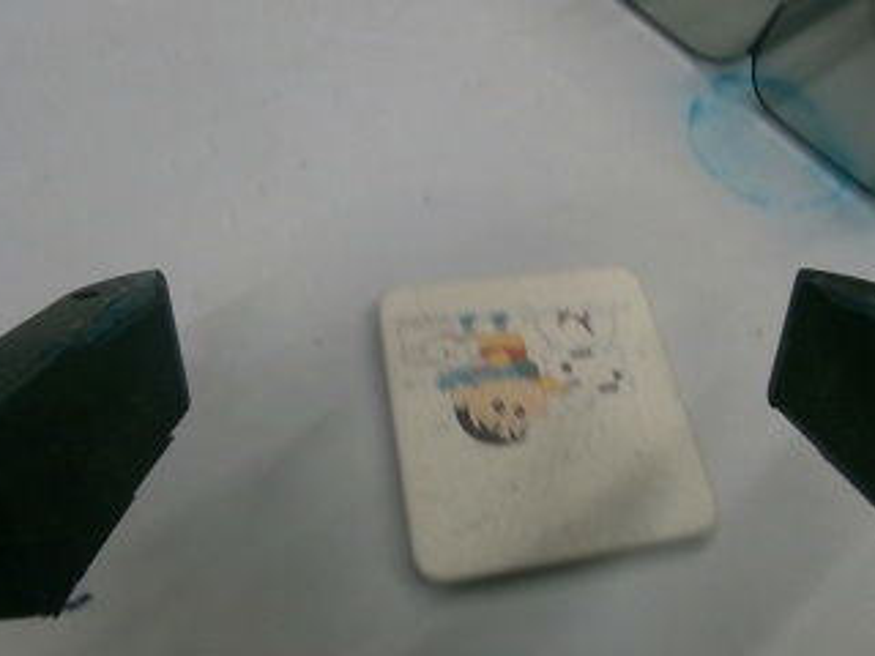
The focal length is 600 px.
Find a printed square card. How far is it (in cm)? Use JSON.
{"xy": [545, 416], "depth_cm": 12.1}
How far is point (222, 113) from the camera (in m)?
0.149
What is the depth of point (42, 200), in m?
0.133
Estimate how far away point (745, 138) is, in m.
0.162
